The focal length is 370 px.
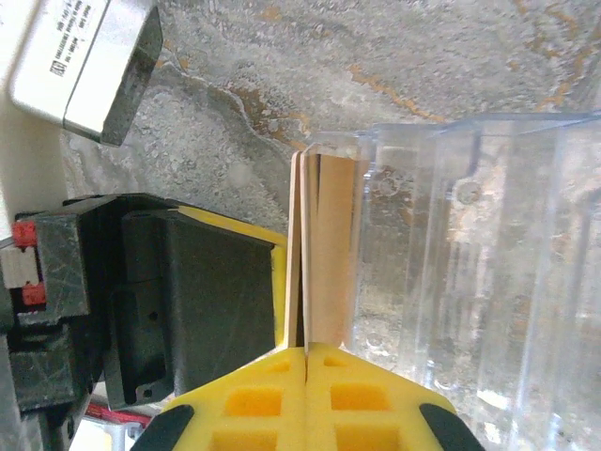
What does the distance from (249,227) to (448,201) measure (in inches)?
3.34

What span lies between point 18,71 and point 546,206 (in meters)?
0.18

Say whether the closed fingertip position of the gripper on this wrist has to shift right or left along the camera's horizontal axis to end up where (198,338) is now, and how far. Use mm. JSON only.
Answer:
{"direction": "left", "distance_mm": 34}

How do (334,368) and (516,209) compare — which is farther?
(516,209)

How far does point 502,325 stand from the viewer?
157 mm

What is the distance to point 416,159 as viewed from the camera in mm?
158

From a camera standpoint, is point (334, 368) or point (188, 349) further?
point (188, 349)

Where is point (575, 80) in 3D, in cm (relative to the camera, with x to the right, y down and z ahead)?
(10.5, -5.6, 14.0)

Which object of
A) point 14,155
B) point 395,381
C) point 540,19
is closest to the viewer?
point 395,381

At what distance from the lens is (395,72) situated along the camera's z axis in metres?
0.15

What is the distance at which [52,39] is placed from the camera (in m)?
0.10

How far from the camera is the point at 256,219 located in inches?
7.05

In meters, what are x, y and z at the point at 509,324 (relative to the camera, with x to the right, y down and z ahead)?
(0.089, 0.042, 0.157)

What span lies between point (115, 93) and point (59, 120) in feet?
0.05

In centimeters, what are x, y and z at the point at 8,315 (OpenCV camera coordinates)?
(-6.6, 2.0, 8.1)

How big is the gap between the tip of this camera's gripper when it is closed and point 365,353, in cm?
9.0

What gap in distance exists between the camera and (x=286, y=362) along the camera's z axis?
0.08 metres

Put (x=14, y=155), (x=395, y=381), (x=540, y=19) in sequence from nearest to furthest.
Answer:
(x=395, y=381), (x=14, y=155), (x=540, y=19)

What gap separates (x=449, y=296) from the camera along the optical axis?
6.35 inches

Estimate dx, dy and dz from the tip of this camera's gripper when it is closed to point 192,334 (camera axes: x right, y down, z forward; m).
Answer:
(-0.035, -0.001, 0.021)

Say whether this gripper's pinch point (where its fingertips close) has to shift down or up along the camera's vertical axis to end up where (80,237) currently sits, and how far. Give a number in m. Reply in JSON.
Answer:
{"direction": "up", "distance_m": 0.033}

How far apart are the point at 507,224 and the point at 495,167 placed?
2.4 cm

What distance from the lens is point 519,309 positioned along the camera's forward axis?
0.508 feet

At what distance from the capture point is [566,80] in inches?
5.53

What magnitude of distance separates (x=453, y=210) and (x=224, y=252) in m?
0.10

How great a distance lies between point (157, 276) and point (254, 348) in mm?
39

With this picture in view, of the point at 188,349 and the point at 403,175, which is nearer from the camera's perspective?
the point at 188,349
